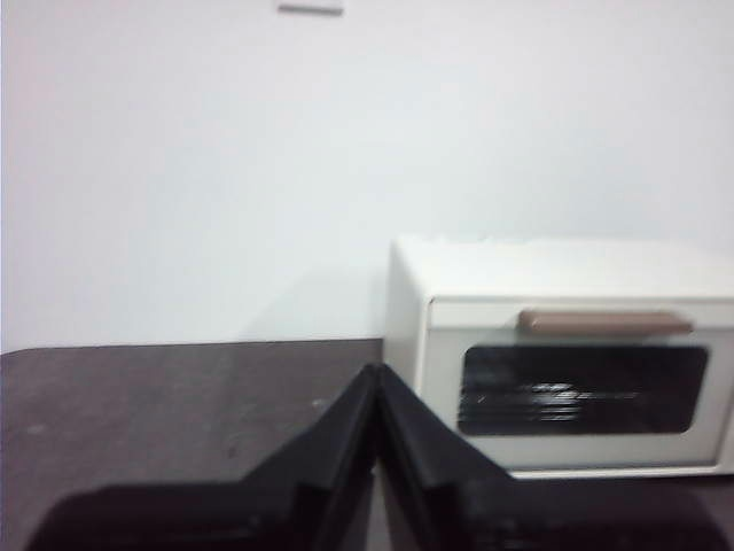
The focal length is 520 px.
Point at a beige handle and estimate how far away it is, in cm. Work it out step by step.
Position in the image: (539, 321)
Opposite edges: (518, 322), (692, 324)
Size in the image = sqrt((692 - 518)^2 + (324 - 322)^2) = 174 px
Physical size: about 13.6 cm
Depth = focal length * physical size / size in the image = 520 * 13.6 / 174 = 40.6 cm
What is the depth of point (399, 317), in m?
0.526
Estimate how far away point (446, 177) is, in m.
0.745
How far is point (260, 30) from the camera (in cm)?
66.0
